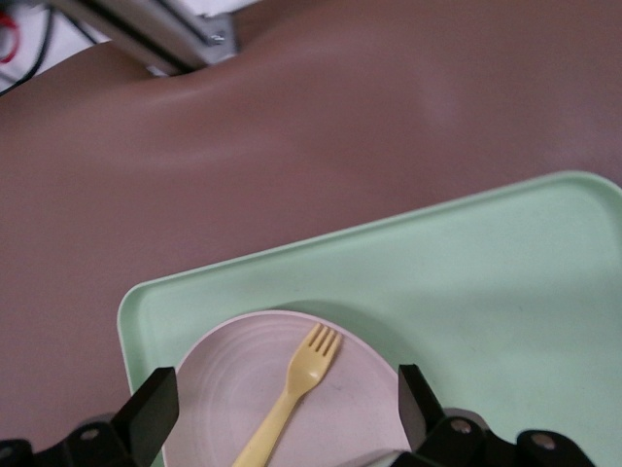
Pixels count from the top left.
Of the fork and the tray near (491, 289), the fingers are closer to the fork.
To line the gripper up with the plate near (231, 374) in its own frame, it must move 2.5 in down.
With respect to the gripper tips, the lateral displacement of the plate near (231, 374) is 2.0 in left.
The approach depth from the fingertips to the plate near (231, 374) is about 4.8 in.
